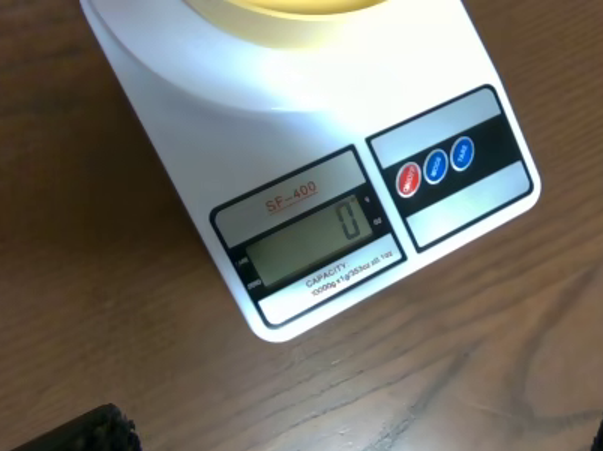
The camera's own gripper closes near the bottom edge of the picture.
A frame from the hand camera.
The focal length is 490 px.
Work out how much the end effector should move sideways and vertically to point at the yellow scoop. The move is 3.0 centimetres to the left and 7.4 centimetres up.
Work out how much the end effector should move sideways and vertically to point at the red button. The move is 1.7 centimetres to the right and 1.5 centimetres up.
Work out how much the end effector should move sideways and vertically to point at the scale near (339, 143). The move is 1.3 centimetres to the left and 3.0 centimetres up.
distance camera the red button About 21.6 centimetres from the camera.
